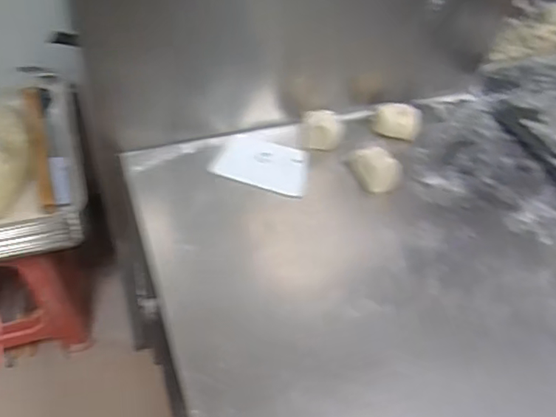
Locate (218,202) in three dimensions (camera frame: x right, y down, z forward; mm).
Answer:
(-83, -8, 767)

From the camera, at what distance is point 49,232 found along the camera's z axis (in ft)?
3.258

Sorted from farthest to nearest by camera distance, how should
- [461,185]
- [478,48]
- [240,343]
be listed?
[478,48], [461,185], [240,343]

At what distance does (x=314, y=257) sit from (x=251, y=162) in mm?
174

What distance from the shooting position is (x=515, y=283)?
735 millimetres

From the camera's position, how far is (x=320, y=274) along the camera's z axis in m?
0.724

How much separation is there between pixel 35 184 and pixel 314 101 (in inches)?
20.44

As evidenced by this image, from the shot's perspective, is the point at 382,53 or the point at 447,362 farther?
the point at 382,53

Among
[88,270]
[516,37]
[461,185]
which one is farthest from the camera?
[88,270]

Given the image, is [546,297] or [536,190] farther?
[536,190]

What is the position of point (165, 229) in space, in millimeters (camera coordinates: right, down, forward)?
(-149, 28, 729)

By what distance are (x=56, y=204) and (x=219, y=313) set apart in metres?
0.461

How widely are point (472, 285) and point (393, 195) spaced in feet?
0.516

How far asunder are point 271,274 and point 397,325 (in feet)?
0.537

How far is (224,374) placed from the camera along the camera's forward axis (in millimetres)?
609

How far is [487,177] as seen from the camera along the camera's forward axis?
85.2 cm

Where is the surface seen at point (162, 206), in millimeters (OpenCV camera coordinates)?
(-157, -3, 745)

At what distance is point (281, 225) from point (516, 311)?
303 mm

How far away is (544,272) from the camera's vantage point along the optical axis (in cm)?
75.0

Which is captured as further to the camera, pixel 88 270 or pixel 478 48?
pixel 88 270

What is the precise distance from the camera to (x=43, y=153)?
1.024 meters

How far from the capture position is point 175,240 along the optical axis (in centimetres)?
72.6

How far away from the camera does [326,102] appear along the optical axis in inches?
36.41
